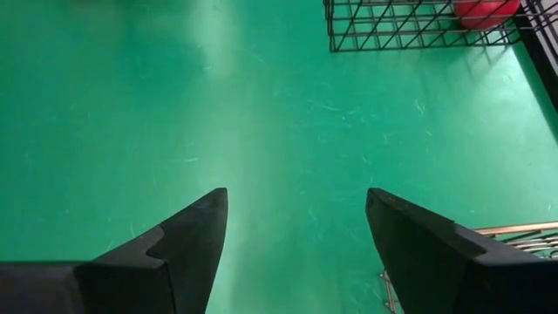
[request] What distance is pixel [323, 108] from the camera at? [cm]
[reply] 33 centimeters
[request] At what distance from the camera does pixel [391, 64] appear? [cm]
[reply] 35 centimeters
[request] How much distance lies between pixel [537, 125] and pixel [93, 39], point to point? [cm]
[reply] 55 centimeters
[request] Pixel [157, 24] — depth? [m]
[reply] 0.37 meters
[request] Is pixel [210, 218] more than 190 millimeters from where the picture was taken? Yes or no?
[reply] no
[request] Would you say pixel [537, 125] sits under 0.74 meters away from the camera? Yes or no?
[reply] yes
